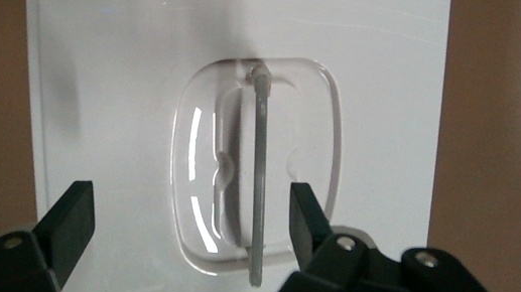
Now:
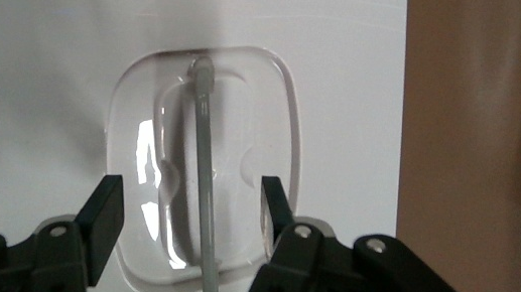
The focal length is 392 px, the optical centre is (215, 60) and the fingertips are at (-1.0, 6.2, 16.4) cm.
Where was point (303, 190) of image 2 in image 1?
[341, 193]
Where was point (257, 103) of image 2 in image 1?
[305, 108]
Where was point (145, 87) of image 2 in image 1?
[210, 88]
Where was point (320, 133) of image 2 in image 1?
[360, 140]
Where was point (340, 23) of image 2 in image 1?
[384, 39]
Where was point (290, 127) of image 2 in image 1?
[333, 131]
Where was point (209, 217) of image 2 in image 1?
[260, 205]
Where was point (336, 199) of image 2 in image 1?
[371, 204]
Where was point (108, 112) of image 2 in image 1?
[177, 108]
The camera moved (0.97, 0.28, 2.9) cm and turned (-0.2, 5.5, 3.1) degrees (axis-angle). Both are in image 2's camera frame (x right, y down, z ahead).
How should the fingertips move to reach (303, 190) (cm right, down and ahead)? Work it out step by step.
Match in image 1: (341, 193)
Lens distortion: small
Without the rotation = (341, 193) rotated by (0.2, -5.5, -3.1) degrees = (307, 182)
Parallax in y = 182 − 190 = -8 px, too small to triangulate
Depth ≈ 21.1 cm
Right of the camera = (x − centre x) × depth ÷ focal length = (303 − 215) × 21.1 ÷ 392 = 4.7 cm
Down from the camera = (y − centre y) × depth ÷ focal length = (190 − 60) × 21.1 ÷ 392 = 7.0 cm
Offset = (right, down, depth) − fingertips = (4.7, 7.0, 21.1) − (-1.0, 6.2, 16.4) = (5.7, 0.8, 4.7) cm
Is that point where the fingertips would close? no
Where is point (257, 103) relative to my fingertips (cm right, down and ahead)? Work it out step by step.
Match in image 1: (305, 108)
Lens distortion: small
Without the rotation = (305, 108) rotated by (0.2, -5.5, -3.1) degrees = (268, 102)
Parallax in x = 268 − 257 = 11 px
Pixels from centre = 268 − 215 = 53 px
Depth = (focal length × move right − pixels from centre × move ahead) ÷ parallax = (392 × 0.97 − 53 × 2.9) ÷ 11 = (380.24 − 153.7) ÷ 11 = 226.54 ÷ 11 = 20.6 cm
Right of the camera = (x − centre x) × depth ÷ focal length = (257 − 215) × 20.6 ÷ 392 = 2.2 cm
Down from the camera = (y − centre y) × depth ÷ focal length = (103 − 60) × 20.6 ÷ 392 = 2.3 cm
Offset = (right, down, depth) − fingertips = (2.2, 2.3, 20.6) − (-1.0, 6.2, 16.4) = (3.2, -3.9, 4.2) cm
Is that point where the fingertips would close? no
